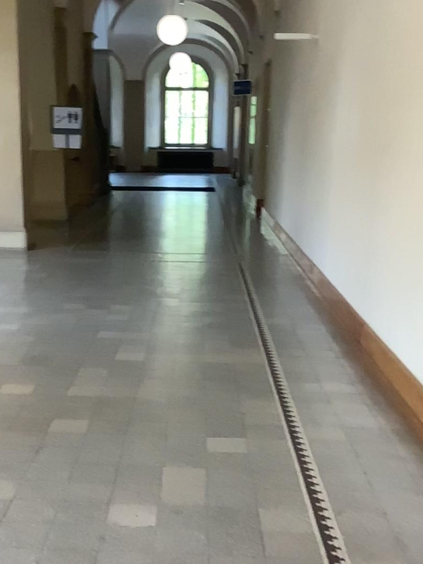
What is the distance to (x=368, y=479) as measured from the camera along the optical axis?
369cm

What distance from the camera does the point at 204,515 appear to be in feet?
10.8

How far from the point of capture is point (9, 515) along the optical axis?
3174mm

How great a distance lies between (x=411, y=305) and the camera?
493 centimetres

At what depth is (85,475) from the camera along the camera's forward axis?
3.59m

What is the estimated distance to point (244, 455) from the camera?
3.92 metres

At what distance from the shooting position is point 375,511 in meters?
3.37
